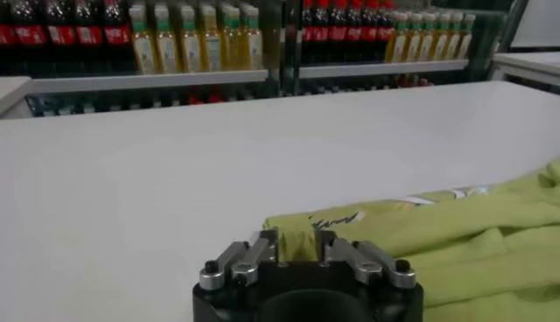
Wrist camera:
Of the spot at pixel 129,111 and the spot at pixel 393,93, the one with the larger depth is the spot at pixel 393,93.
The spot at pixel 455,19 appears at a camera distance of 1.232 m.
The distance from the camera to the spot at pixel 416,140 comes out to 0.449 m.
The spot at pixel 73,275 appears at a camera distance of 0.219 m.
